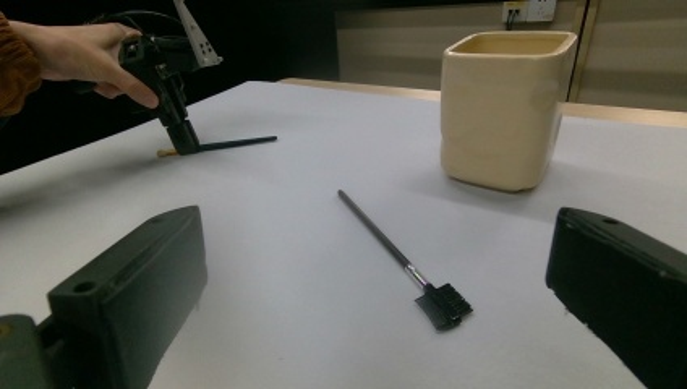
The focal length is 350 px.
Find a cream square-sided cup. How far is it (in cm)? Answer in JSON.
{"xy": [504, 106], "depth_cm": 24.7}
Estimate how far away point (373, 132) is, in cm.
42.8
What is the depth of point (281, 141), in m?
0.439
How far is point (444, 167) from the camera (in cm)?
31.1
